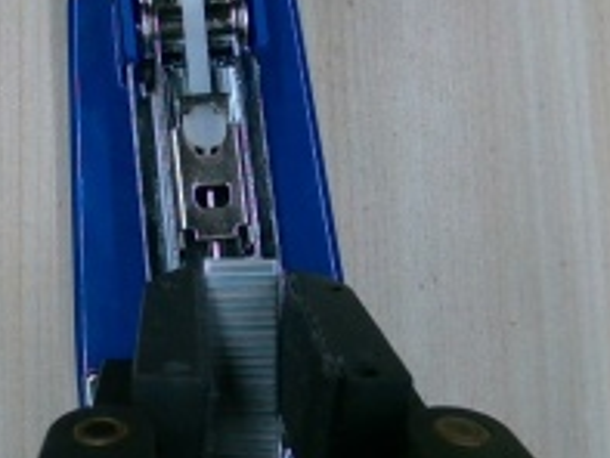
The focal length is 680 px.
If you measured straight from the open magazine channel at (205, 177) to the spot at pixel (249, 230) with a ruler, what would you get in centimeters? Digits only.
2.5
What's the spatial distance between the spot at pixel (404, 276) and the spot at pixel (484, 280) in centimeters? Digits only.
1.9
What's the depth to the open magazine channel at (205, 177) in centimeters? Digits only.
12.1
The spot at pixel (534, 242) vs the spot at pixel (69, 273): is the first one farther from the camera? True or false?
true
